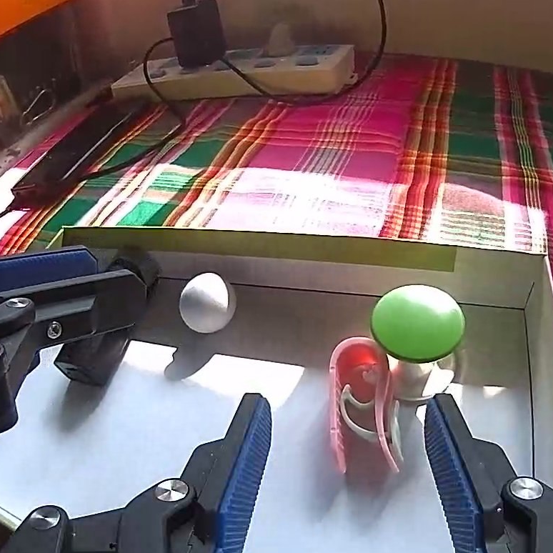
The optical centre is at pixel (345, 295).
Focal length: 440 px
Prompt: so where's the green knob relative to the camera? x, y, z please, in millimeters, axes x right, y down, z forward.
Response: (26, 9, 154)

